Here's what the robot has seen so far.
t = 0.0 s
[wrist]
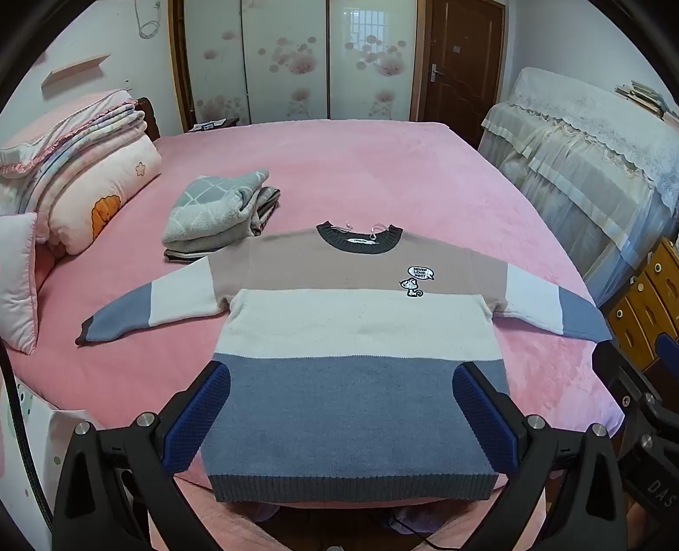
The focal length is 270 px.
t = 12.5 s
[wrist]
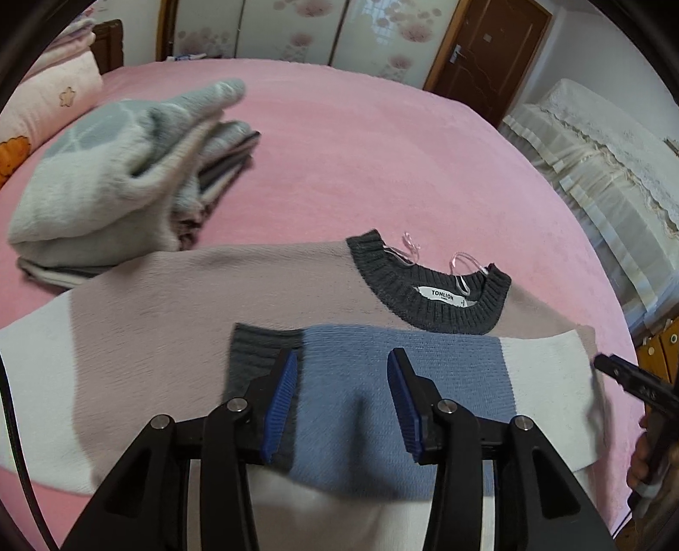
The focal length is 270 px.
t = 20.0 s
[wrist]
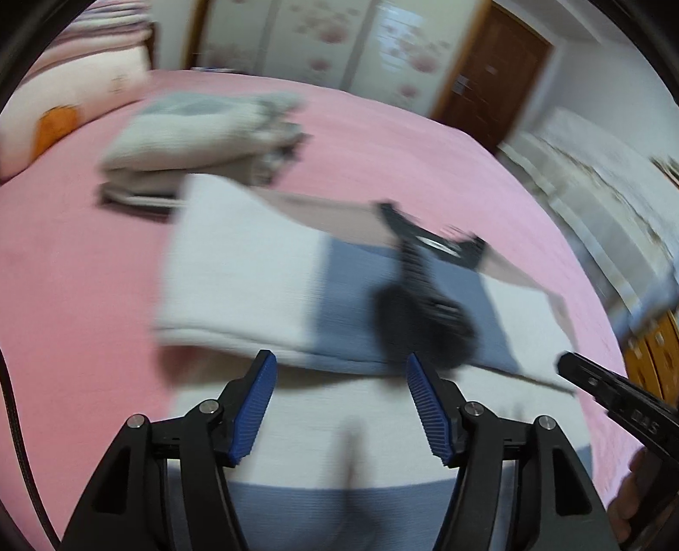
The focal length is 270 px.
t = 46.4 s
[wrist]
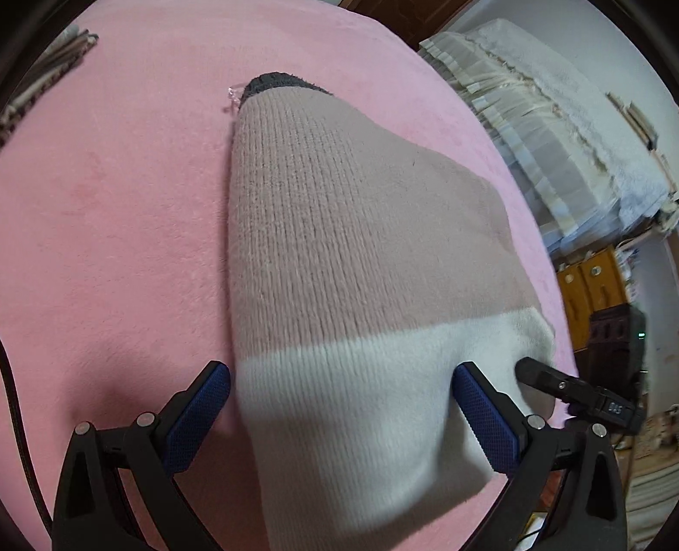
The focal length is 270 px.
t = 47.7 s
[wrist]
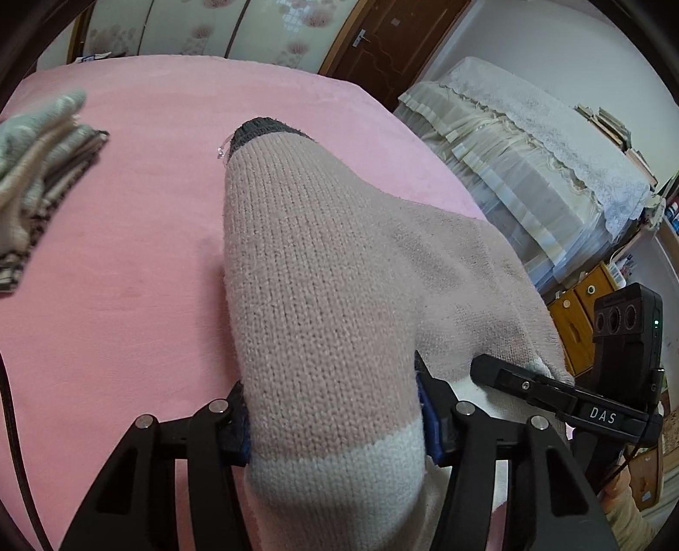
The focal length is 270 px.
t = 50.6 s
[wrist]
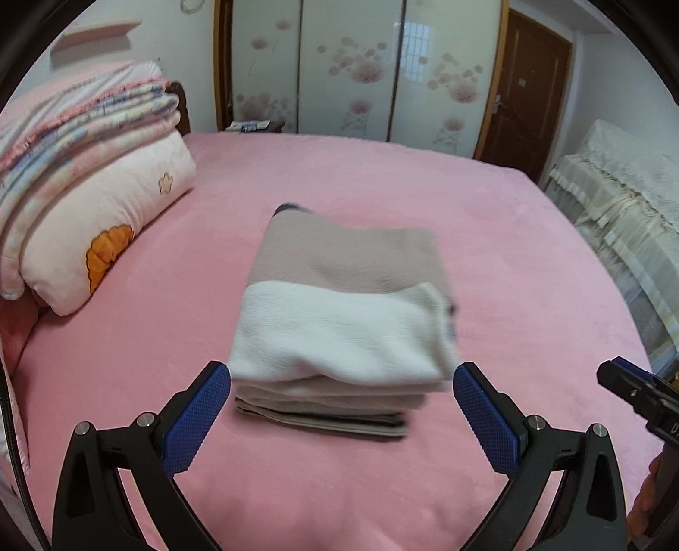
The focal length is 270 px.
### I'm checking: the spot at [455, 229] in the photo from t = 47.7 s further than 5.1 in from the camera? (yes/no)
yes

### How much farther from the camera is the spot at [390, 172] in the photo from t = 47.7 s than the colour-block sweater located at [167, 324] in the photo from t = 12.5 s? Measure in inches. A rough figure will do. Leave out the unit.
14

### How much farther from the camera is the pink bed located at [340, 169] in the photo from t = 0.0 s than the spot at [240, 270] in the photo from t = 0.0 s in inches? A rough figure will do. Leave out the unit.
14

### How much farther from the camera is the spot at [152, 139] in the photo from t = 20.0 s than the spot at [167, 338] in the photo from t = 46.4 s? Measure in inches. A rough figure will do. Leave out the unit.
5

